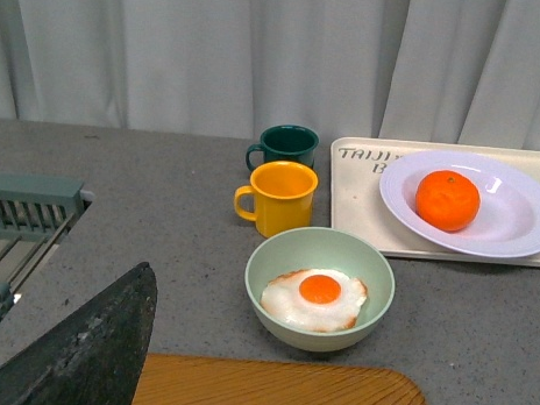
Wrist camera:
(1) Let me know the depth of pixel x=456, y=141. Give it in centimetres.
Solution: Approx. 72.5 cm.
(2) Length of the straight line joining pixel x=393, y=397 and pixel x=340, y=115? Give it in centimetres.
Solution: Approx. 45.7 cm.
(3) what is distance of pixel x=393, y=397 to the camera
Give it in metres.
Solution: Approx. 0.368 m.
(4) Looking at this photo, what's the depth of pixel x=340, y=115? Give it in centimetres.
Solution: Approx. 71.9 cm.
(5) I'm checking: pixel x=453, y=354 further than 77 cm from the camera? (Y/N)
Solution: N.
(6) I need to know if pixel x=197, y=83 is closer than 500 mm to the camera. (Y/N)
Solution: N.
